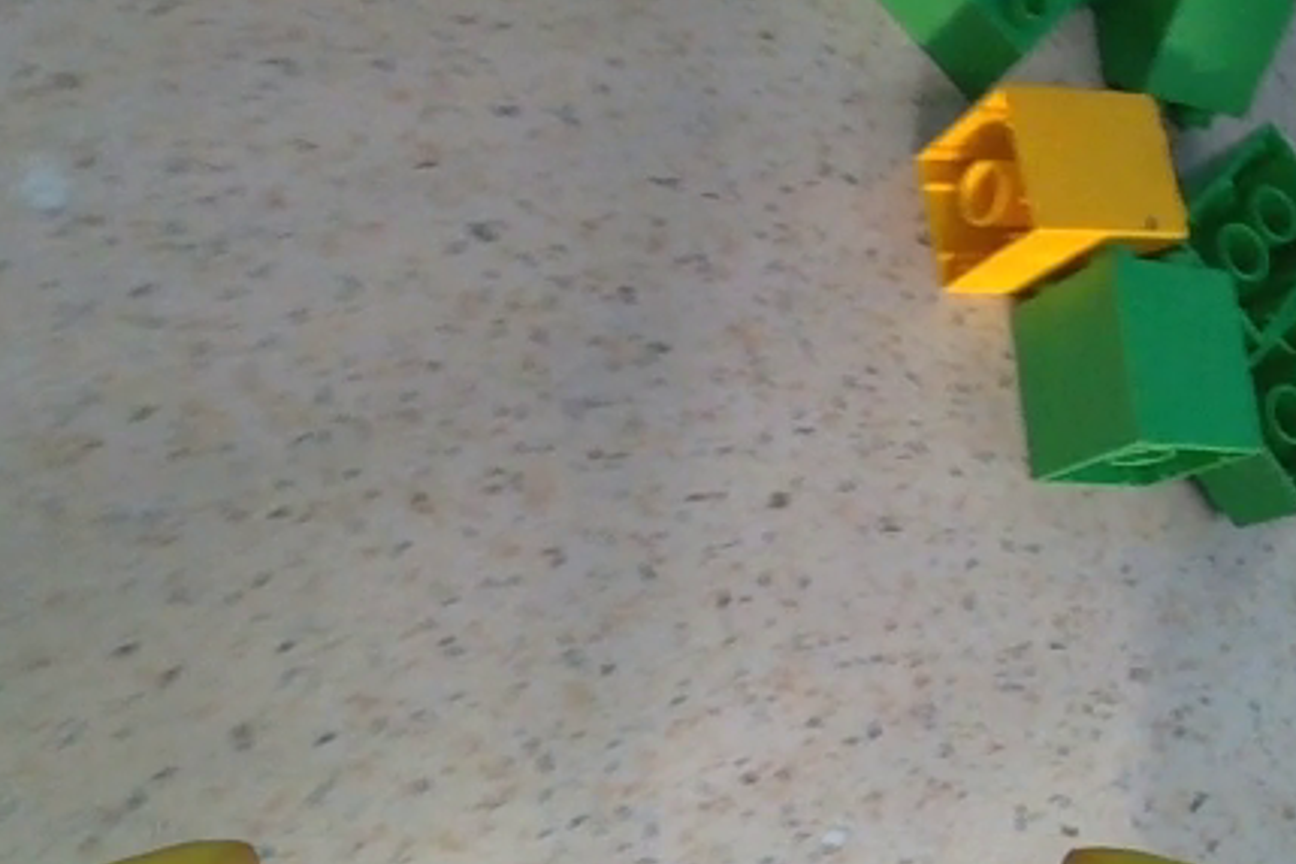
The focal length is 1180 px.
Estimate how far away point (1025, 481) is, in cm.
24.7
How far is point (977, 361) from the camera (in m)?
0.249
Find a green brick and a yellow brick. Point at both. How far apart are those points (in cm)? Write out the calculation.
Green brick: pixel (1134, 382), depth: about 22.2 cm
Yellow brick: pixel (1046, 176), depth: about 22.6 cm
Difference across the image: about 4.3 cm
Depth difference = 22.6 - 22.2 = 0.4 cm
Total distance = sqrt(difference across the image^2 + depth difference^2) = sqrt(4.3^2 + 0.4^2) = 4.3 cm
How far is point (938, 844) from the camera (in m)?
0.220
